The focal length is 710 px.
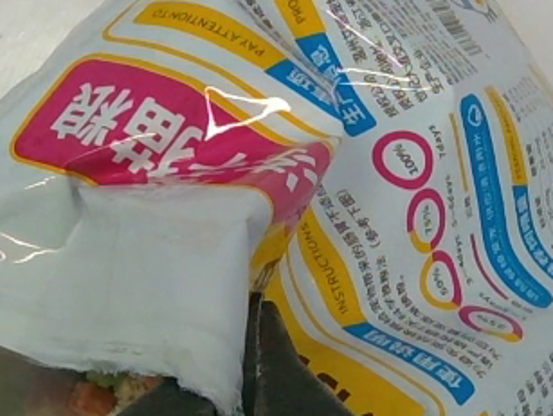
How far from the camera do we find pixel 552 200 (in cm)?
24.4

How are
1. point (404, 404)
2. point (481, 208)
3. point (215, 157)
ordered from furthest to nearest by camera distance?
point (481, 208) → point (404, 404) → point (215, 157)

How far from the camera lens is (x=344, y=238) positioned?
178 mm

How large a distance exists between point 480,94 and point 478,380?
88mm

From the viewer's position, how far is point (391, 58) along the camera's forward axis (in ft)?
0.63

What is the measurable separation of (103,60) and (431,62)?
0.09m

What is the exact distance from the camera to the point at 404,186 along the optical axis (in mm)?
189

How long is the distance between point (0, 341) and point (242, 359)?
0.05 metres

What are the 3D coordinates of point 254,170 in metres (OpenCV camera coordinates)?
(-0.004, -0.008, 0.144)

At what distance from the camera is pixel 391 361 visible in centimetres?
17.5

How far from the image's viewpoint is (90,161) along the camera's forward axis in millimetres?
146

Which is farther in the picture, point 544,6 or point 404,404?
point 544,6

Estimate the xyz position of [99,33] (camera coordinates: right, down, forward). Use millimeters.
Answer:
(-41, -41, 167)

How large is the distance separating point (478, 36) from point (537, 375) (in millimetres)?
114

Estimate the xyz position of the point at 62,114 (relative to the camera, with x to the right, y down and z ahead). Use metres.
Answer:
(-0.046, -0.020, 0.153)

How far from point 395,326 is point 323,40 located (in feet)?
0.25

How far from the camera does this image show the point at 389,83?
0.19 meters

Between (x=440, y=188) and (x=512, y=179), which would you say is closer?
(x=440, y=188)

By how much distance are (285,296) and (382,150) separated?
48 millimetres

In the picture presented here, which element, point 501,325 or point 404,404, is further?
point 501,325

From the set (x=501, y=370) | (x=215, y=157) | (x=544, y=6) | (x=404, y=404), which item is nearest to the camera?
(x=215, y=157)

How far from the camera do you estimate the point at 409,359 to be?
0.18 metres

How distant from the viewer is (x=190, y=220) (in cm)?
13.0
